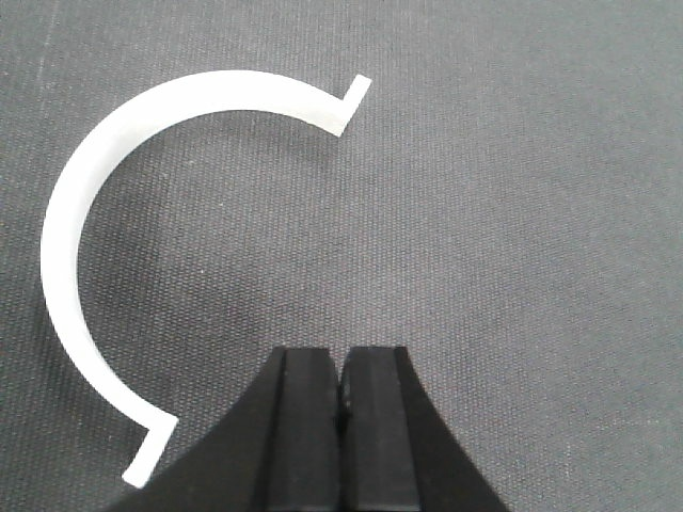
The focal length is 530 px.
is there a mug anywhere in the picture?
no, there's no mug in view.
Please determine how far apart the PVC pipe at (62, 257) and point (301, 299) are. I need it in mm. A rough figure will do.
94
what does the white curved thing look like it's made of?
it looks like it's made of plastic.
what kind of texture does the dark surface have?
a fine woven texture
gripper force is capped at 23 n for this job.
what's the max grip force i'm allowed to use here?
23 n
